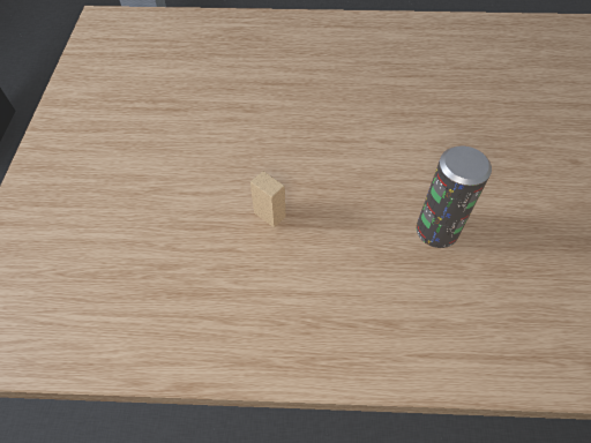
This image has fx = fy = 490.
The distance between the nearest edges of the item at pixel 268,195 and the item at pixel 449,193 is 165 millimetres.
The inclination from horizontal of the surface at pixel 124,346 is 0 deg.
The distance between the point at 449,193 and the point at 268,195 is 201 millimetres.
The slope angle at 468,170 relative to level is 0 deg.
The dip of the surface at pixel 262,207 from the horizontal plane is 90 deg.
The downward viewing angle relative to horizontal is 56 deg.
